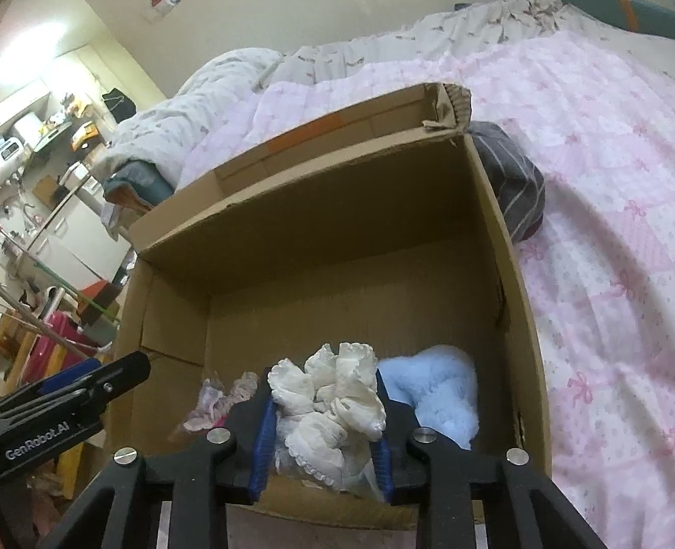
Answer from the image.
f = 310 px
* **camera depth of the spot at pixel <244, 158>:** 364 millimeters
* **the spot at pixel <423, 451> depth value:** 67 millimeters
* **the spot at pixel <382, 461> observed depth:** 69 millimeters
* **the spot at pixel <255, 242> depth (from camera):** 239 millimeters
